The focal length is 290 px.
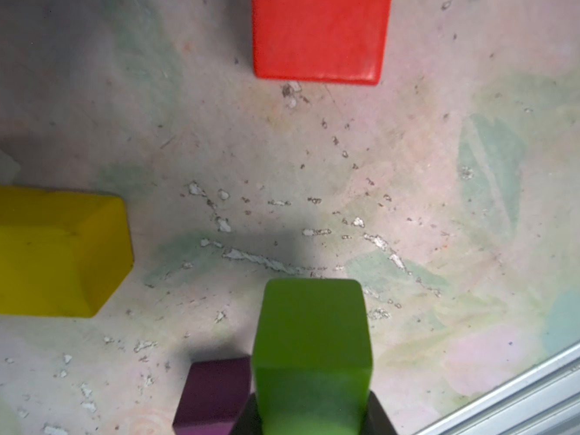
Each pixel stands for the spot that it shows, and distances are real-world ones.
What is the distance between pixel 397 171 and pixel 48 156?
0.115 meters

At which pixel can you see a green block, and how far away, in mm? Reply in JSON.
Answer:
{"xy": [311, 334], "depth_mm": 75}

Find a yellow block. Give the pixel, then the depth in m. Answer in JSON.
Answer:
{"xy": [6, 248], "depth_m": 0.083}

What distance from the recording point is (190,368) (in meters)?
0.136

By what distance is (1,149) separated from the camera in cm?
9.8

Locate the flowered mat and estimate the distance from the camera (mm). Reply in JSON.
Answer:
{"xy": [535, 176], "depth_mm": 103}

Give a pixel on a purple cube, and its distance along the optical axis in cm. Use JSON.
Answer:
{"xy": [214, 401], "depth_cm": 12.3}

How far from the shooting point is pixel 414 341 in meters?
0.137

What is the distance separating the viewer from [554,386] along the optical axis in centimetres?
15.3

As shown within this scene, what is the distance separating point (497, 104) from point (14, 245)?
0.487ft

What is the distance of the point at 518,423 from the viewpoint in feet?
0.547

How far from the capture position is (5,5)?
0.273ft

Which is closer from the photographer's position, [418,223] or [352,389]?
[352,389]

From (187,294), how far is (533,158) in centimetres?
14.2

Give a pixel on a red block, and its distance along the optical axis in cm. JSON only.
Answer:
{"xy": [320, 14], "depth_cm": 5.9}

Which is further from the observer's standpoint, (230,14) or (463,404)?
(463,404)

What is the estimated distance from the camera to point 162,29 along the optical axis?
8.5 cm

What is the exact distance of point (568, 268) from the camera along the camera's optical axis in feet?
0.396

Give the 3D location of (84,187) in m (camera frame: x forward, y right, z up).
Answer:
(0.103, -0.068, 0.009)

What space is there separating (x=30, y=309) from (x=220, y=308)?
5.9 cm

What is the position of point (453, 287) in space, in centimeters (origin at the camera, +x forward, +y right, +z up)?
(12.4, 7.3, -2.9)

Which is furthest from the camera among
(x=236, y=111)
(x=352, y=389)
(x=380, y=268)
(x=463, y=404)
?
(x=463, y=404)
